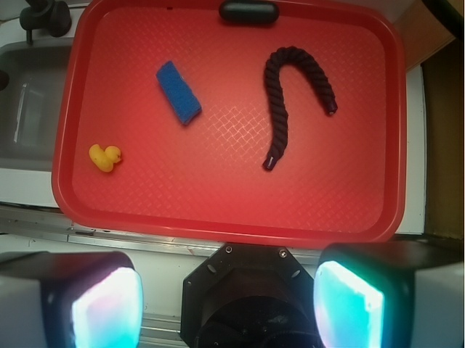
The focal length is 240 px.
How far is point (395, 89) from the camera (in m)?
0.282
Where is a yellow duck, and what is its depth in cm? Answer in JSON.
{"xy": [104, 158], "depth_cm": 26.6}
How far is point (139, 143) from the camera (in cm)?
28.8
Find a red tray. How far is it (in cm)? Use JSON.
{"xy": [232, 217], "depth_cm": 28.2}
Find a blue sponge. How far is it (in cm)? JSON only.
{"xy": [179, 93], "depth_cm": 27.0}
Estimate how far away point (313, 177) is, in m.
0.284
